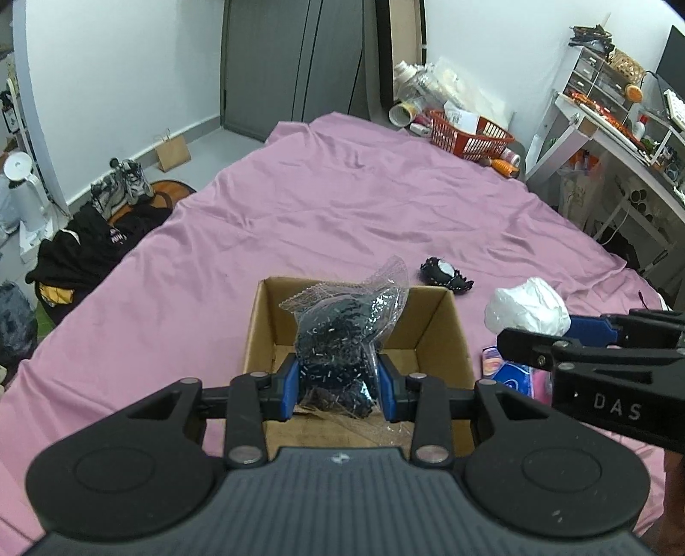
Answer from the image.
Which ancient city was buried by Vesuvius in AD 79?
Pompeii was buried when Mount Vesuvius erupted in AD 79.
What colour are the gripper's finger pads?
Blue
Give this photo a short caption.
Gripper holding a plastic bag over a box
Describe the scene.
A black gripper with blue pads holds a clear plastic bag of small dark items above an open cardboard box. The box sits on a surface covered by a pink sheet, with a red basket of assorted things at the far end. Around it are a cluttered desk on the right, clothes and shoes on the floor to the left, and a grey door at the back.
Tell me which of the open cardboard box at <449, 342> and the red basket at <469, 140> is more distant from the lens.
the red basket
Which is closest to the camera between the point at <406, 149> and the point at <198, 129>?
the point at <406, 149>
